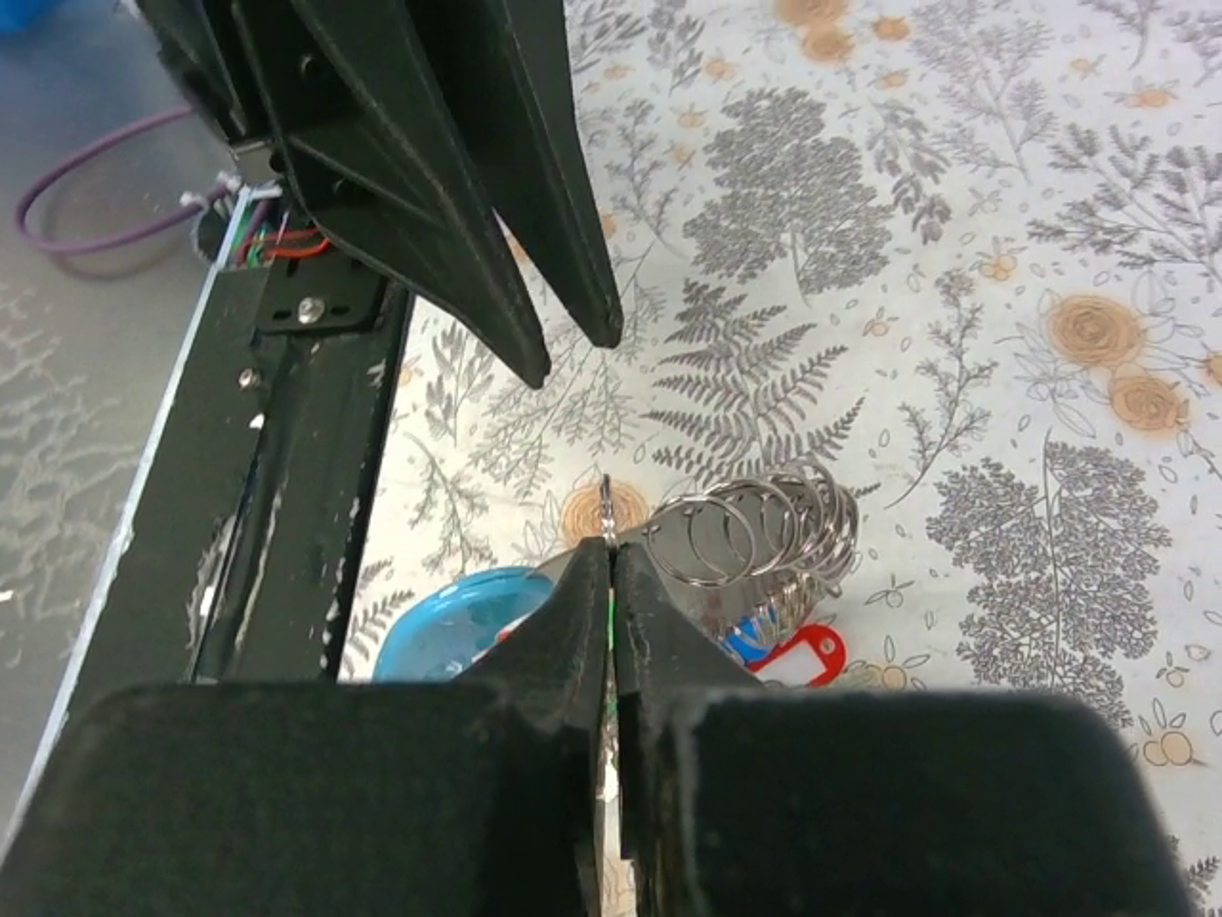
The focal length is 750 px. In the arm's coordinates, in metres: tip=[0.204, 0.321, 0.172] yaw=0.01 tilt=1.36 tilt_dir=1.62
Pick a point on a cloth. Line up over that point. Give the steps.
Cloth: at (913, 234)
Where the gripper would land: (685, 707)
Offset right in the image: about 0.124 m
Offset up in the image: about 0.226 m
Image right, in the arm's axes = (cos(yaw), sin(yaw)) = (cos(0.01), sin(0.01)) = (1.000, 0.010)
Image up, in the arm's axes = (-sin(yaw), cos(yaw)) = (-0.010, 1.000)
Move = offset right * image right + offset up * image up = 0.124 * (1.000, 0.010) + 0.226 * (-0.010, 1.000) = (0.122, 0.227) m
Goal = tip + move = (0.204, 0.321) + (0.122, 0.227) = (0.326, 0.548) m
Length of the move = sqrt(0.122^2 + 0.227^2) = 0.258 m
Lined up already (within 0.02 m)? 0.258 >= 0.02, so no
